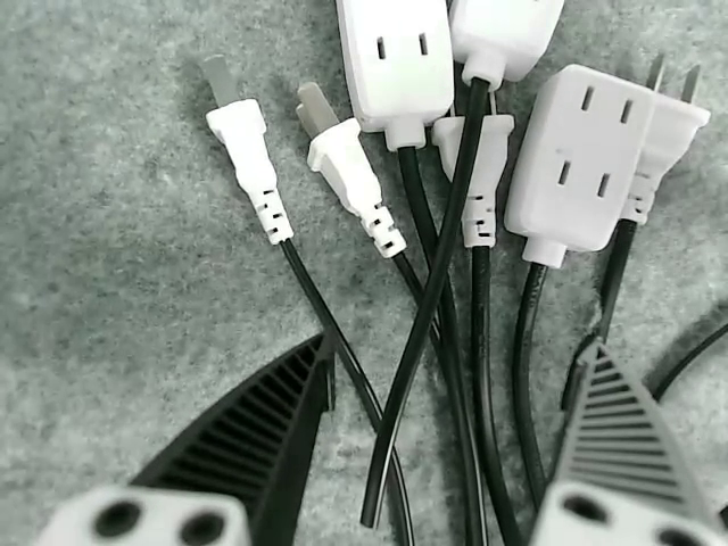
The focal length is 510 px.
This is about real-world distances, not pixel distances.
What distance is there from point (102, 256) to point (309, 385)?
0.08m

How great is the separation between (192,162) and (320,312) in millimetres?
59

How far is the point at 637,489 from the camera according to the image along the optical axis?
3.05 inches

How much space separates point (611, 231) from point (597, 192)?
0.039 feet

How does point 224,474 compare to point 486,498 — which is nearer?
point 224,474

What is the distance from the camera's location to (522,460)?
15.8 centimetres

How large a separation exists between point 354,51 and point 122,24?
0.236 ft

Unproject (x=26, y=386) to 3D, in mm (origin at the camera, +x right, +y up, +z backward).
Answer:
(-97, -32, -147)

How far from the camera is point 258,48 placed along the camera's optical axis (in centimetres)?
15.6

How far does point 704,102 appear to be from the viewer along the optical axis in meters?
0.17

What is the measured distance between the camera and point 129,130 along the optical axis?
15.2 centimetres

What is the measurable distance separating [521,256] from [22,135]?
15.3cm

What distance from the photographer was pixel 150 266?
0.495ft

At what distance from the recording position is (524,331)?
15.5 cm

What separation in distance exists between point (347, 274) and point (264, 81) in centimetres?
6.4

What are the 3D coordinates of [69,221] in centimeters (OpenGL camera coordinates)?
(-8.5, 1.5, -15.0)

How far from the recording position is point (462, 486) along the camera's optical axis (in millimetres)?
156

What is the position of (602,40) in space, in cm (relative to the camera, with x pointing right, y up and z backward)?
(7.7, 7.6, -16.7)

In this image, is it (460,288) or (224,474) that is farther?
(460,288)

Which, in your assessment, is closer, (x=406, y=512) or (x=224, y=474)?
(x=224, y=474)

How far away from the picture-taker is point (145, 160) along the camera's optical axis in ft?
0.50
